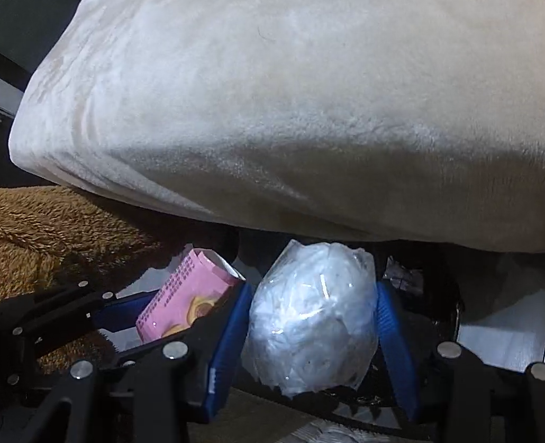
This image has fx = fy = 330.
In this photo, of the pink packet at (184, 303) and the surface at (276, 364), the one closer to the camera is the surface at (276, 364).
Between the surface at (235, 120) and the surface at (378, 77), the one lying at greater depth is the surface at (235, 120).
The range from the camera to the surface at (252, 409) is forty-one centimetres.
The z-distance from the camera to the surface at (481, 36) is nine centimetres.
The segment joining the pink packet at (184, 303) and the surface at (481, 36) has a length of eighteen centimetres.
